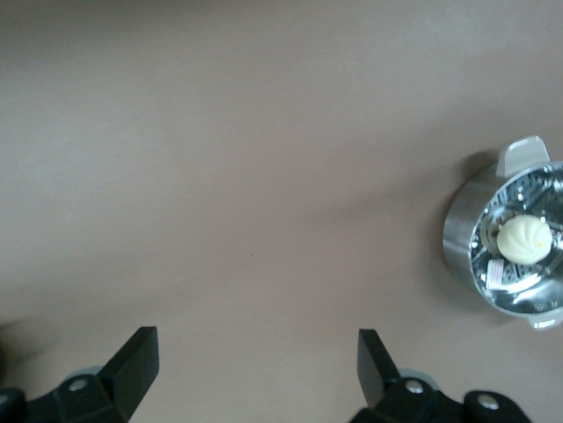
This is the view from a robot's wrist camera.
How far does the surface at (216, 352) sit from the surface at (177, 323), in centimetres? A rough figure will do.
8
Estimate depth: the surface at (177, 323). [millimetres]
563
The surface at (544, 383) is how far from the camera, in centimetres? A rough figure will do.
66
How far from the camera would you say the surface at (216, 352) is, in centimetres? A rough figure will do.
58
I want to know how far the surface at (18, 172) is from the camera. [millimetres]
489
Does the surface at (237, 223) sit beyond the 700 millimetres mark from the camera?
No.
